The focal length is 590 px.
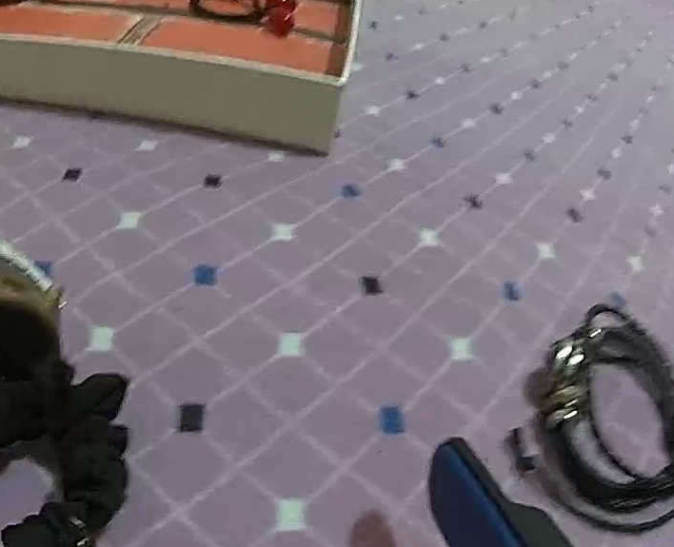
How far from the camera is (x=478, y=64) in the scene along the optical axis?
0.375 m

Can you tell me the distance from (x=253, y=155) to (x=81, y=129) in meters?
0.075

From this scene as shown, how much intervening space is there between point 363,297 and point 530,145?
6.63 inches

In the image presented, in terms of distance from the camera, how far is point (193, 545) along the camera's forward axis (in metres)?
0.119

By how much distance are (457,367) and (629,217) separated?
160 mm

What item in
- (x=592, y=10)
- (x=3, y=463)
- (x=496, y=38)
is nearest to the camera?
(x=3, y=463)

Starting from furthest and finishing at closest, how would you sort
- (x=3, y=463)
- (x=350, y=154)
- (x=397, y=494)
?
(x=350, y=154), (x=397, y=494), (x=3, y=463)

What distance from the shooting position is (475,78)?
0.353 m

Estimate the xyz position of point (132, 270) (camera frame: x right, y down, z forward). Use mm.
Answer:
(-63, -1, 175)

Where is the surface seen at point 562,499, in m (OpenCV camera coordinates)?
(0.066, 0.061, 0.148)

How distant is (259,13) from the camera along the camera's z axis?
1.152ft

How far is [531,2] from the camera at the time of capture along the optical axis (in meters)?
0.552

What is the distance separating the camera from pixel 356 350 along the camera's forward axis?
0.560ft

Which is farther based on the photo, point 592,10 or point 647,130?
point 592,10

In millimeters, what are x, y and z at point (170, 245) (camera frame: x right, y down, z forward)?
(-54, -9, 186)

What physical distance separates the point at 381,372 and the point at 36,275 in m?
0.099

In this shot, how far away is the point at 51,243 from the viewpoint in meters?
0.175

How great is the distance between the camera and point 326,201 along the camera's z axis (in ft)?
0.728

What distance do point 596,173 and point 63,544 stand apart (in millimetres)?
301

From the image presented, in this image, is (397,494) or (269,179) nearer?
(397,494)

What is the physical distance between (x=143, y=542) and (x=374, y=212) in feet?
0.476

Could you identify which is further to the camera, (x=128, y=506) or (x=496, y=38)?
(x=496, y=38)

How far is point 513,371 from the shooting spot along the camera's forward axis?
17.8 centimetres
